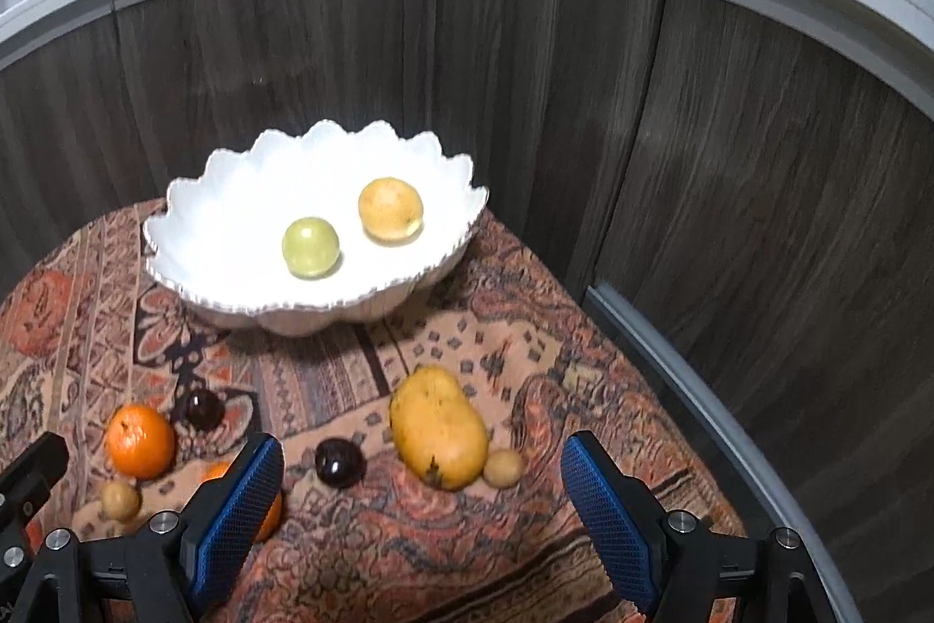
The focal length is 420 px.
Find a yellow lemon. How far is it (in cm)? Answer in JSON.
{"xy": [390, 209], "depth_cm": 32.5}
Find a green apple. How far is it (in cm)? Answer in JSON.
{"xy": [312, 248], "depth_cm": 30.8}
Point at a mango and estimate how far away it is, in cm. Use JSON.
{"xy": [438, 426], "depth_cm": 20.9}
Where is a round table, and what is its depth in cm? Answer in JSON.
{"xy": [450, 613], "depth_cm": 17.0}
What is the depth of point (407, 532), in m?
0.199
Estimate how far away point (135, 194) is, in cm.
47.9
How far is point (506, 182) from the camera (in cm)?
49.6
